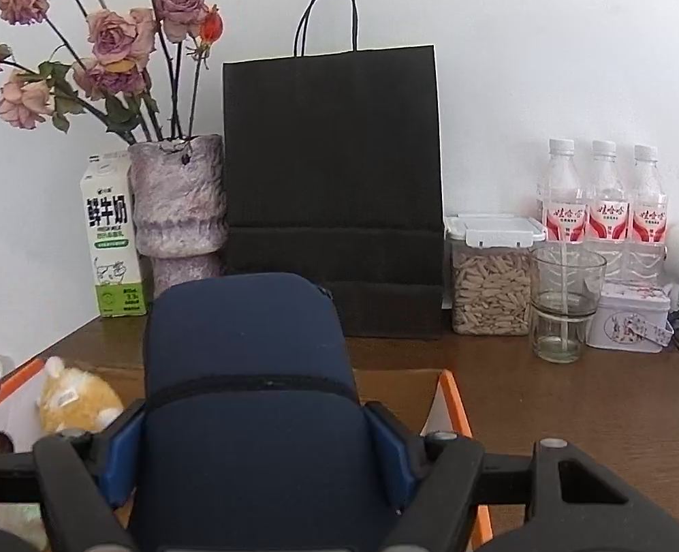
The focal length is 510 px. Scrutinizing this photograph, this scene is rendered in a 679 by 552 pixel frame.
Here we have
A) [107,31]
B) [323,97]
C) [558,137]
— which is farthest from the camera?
[558,137]

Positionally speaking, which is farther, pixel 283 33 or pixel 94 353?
pixel 283 33

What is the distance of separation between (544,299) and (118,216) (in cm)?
54.9

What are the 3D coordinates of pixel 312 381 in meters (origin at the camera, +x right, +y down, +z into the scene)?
(-0.006, 0.026, 0.124)

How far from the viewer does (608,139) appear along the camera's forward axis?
23.28 inches

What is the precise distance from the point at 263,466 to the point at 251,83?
1.761ft

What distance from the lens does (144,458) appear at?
0.108m

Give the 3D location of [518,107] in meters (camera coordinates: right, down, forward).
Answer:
(0.238, -0.216, 0.605)

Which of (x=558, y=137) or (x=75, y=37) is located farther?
(x=75, y=37)

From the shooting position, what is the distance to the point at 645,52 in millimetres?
547

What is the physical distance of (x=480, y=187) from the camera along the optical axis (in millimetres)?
643

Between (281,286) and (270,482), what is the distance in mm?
65

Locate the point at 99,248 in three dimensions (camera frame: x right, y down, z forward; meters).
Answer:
(-0.335, -0.040, 0.654)

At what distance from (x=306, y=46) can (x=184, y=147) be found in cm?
21.2

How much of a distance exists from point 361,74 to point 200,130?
0.871 ft

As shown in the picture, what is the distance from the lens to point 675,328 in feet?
1.799

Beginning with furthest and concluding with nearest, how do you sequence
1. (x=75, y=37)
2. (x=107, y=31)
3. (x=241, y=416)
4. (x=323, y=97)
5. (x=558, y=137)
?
(x=75, y=37) > (x=558, y=137) > (x=323, y=97) > (x=107, y=31) > (x=241, y=416)

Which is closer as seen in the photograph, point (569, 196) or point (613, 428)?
point (613, 428)

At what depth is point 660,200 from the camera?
55.4cm

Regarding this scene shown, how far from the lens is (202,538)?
9.1cm

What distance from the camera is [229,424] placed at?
0.110 m

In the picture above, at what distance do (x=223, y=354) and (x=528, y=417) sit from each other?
36.1 centimetres

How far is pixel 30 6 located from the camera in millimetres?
472
